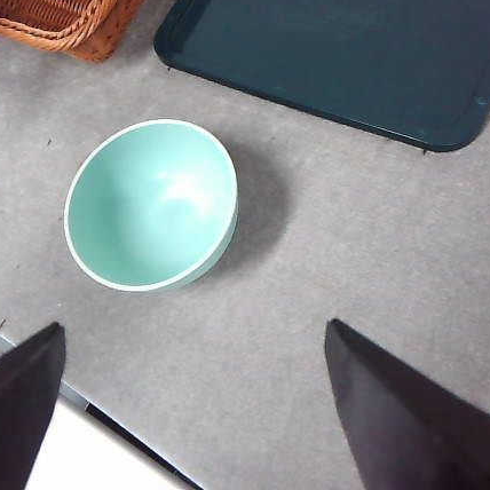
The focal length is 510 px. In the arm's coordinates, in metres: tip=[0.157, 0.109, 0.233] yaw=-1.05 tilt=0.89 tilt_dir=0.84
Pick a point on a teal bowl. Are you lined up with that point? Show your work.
Teal bowl: pixel (151, 200)
Spot straight below the gripper: (323, 416)
Error right in the picture ≈ -0.111 m
Error up in the picture ≈ 0.155 m
Picture right, in the arm's axes = (cos(yaw), sin(yaw)) = (cos(-1.05), sin(-1.05)) = (0.498, -0.867)
Picture up, in the arm's axes = (-sin(yaw), cos(yaw)) = (0.867, 0.498)
Move = error right · picture right + error up · picture up = -0.111 · (0.498, -0.867) + 0.155 · (0.867, 0.498) = (0.079, 0.173) m
New position = tip + move = (0.157, 0.109) + (0.079, 0.173) = (0.236, 0.282) m
Distance to move = √(0.079² + 0.173²) = 0.190 m
Lined up (within 0.02 m)? 0.190 ≥ 0.02, so no
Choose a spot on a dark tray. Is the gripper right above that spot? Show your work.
Dark tray: pixel (393, 38)
Spot straight below the gripper: (323, 416)
Error right in the picture ≈ 0.077 m
Error up in the picture ≈ 0.255 m
Picture right, in the arm's axes = (cos(yaw), sin(yaw)) = (cos(-1.05), sin(-1.05)) = (0.498, -0.867)
Picture up, in the arm's axes = (-sin(yaw), cos(yaw)) = (0.867, 0.498)
Move = error right · picture right + error up · picture up = 0.077 · (0.498, -0.867) + 0.255 · (0.867, 0.498) = (0.259, 0.060) m
New position = tip + move = (0.157, 0.109) + (0.259, 0.060) = (0.416, 0.169) m
Distance to move = √(0.259² + 0.060²) = 0.266 m
Lined up (within 0.02 m)? 0.266 ≥ 0.02, so no
